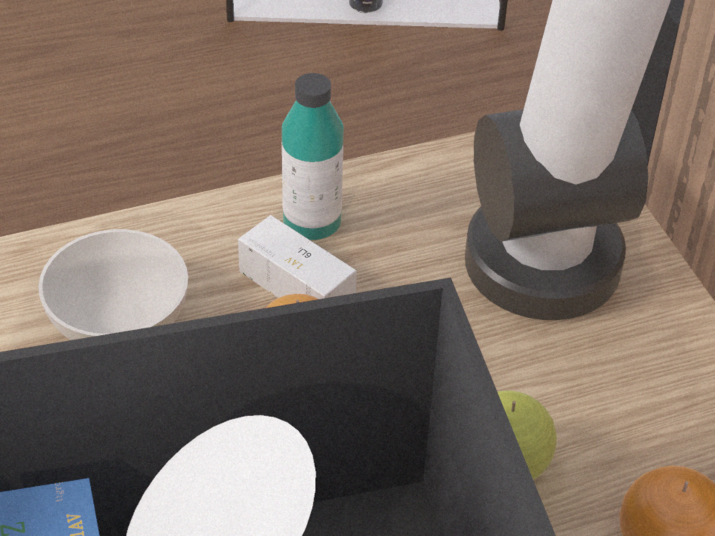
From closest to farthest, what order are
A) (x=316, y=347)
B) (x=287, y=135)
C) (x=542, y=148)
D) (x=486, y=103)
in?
(x=316, y=347) → (x=542, y=148) → (x=287, y=135) → (x=486, y=103)

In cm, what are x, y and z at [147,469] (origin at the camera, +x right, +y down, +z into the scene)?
(-14.8, 14.2, 104.5)

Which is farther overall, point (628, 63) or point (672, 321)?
point (672, 321)

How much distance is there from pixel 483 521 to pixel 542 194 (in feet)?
1.01

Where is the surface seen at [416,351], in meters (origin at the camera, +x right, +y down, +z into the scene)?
(0.041, 0.058, 1.025)

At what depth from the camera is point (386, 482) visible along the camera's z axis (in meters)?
1.13

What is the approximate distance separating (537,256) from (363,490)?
0.26 meters

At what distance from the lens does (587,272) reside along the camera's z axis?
4.122ft

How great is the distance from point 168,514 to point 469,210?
0.51 meters

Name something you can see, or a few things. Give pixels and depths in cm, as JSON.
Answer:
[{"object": "box", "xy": [292, 263], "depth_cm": 124.6}, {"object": "bowl", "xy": [112, 284], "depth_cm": 126.7}]

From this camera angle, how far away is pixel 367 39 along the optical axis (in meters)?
2.72

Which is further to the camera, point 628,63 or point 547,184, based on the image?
point 547,184

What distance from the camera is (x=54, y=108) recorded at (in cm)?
255.8

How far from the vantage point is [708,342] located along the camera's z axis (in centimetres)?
125.2

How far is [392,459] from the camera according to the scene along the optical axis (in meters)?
1.11

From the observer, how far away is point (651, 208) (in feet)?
5.24

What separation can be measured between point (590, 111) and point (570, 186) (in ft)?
0.30

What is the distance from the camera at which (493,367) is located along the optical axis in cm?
122.6
